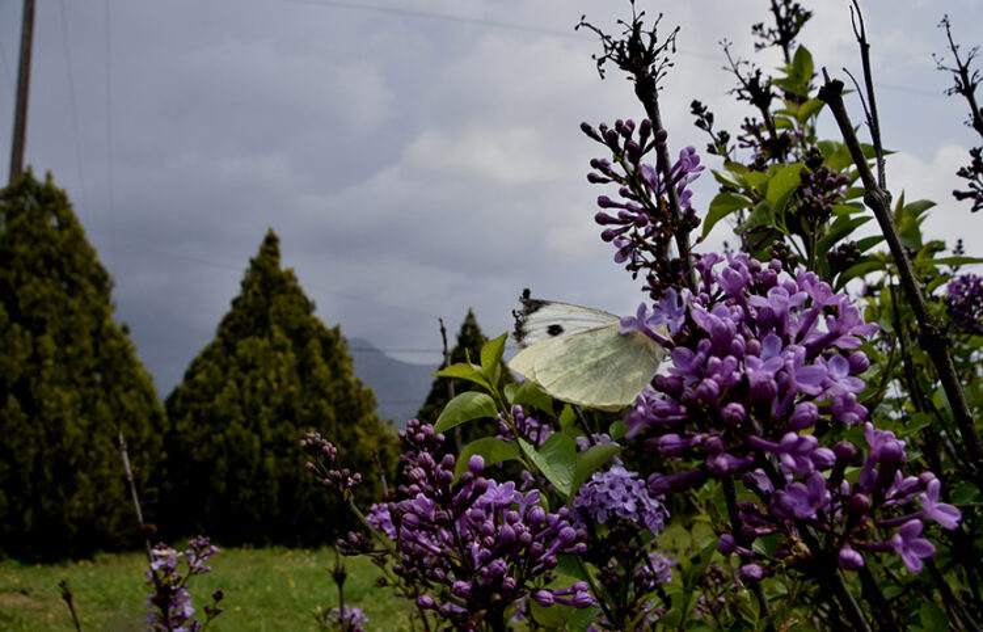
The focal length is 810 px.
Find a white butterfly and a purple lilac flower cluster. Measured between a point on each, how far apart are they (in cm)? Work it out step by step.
White butterfly: at (582, 354), depth: about 20.1 cm
Purple lilac flower cluster: at (780, 417), depth: about 18.6 cm
Difference in the image plane: about 4.6 cm
Depth difference = 20.1 - 18.6 = 1.5 cm
Distance = sqrt(difference in the image plane^2 + depth difference^2) = sqrt(4.6^2 + 1.5^2) = 4.8 cm
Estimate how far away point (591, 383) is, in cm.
19.8
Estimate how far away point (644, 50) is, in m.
0.213
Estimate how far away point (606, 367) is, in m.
0.200
